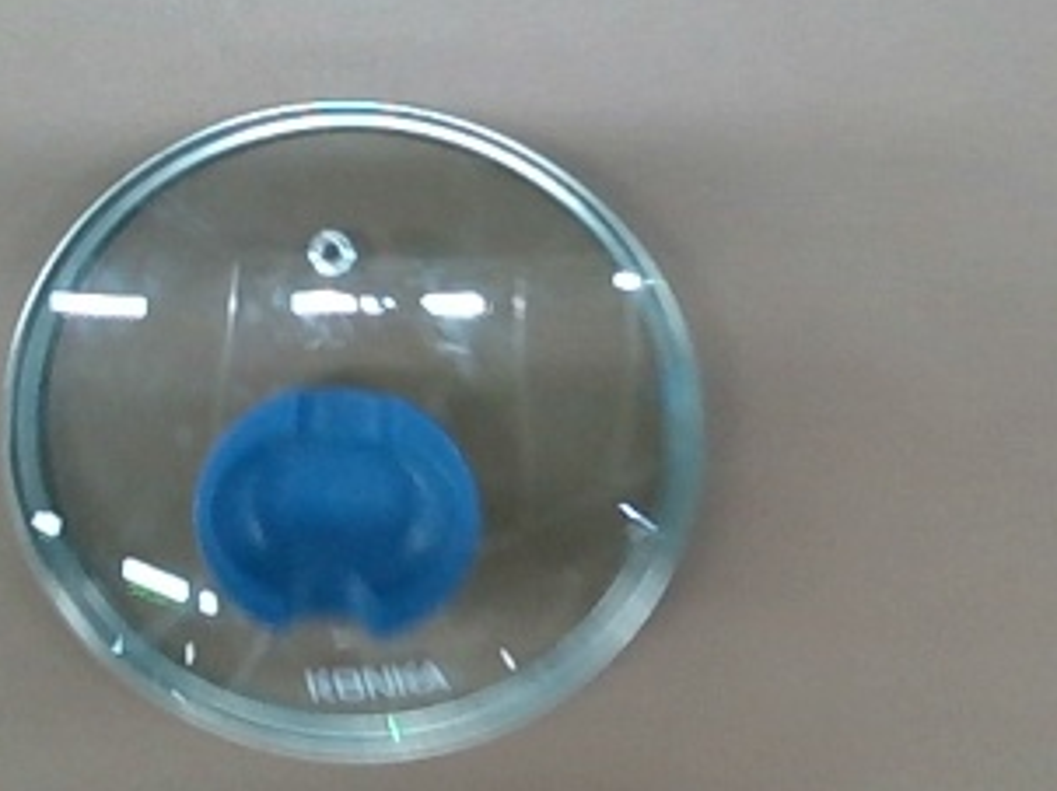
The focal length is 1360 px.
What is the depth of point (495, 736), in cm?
36.7
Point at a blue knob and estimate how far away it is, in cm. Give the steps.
Location: (334, 495)
Edges: (198, 501), (480, 519)
Apparent size = √((480 - 198)² + (519 - 501)²) = 283 px
Actual size ≈ 6.1 cm
Distance = focal length · actual size / apparent size = 1360 · 6.1 / 283 = 29.3 cm
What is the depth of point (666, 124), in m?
0.326
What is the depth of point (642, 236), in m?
0.333
